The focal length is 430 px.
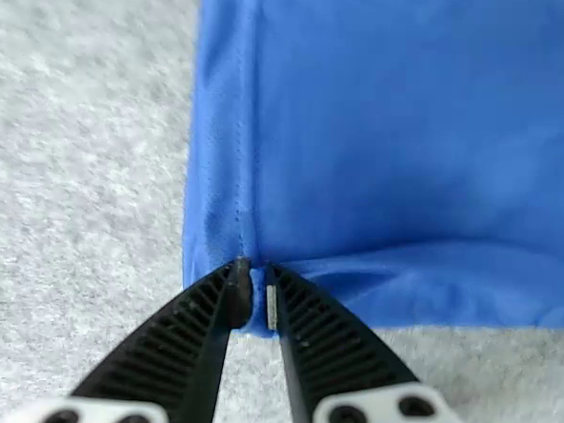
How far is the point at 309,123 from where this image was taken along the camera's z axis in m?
0.152

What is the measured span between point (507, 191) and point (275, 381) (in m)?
0.147

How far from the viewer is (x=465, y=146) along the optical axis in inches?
6.43

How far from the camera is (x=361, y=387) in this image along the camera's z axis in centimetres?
8.2

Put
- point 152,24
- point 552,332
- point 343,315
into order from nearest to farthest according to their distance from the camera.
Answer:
1. point 343,315
2. point 152,24
3. point 552,332

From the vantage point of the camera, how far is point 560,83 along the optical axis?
0.155 metres

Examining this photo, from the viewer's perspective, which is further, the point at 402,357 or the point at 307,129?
the point at 402,357

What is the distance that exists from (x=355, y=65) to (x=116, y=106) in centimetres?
8.7

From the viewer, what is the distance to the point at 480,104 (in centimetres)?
15.7

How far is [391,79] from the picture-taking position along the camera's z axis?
0.490ft

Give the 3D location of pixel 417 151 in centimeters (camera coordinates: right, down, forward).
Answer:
(5.1, -2.2, 16.2)

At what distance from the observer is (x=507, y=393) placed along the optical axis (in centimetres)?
24.3

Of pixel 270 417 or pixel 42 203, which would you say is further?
pixel 270 417

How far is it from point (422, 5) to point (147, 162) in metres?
0.112

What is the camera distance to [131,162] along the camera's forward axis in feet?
0.552

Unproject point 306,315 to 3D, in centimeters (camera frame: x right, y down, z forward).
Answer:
(0.6, 2.5, 10.6)

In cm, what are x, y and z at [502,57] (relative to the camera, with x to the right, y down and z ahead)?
(7.5, -5.3, 15.0)

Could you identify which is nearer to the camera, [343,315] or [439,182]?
[343,315]

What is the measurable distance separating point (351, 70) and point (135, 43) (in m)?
0.074

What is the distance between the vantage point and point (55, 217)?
7.06 inches

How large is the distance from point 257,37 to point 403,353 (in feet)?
0.559

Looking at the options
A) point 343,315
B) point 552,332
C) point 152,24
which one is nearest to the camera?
point 343,315

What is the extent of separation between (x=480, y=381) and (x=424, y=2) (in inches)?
7.69
